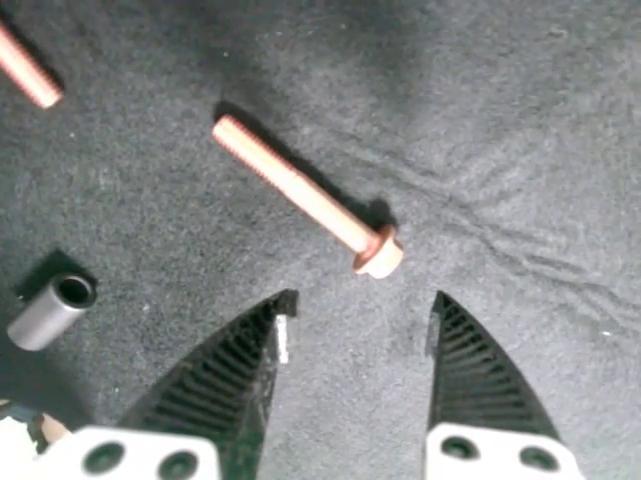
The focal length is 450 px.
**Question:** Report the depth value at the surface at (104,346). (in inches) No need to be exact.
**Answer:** Approx. 8 inches.

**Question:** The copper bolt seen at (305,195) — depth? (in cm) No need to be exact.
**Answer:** Approx. 16 centimetres.

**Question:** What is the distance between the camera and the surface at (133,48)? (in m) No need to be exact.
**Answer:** Approx. 0.14 metres.

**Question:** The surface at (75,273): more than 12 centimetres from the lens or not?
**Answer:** Yes.

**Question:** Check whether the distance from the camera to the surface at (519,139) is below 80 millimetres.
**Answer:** No.

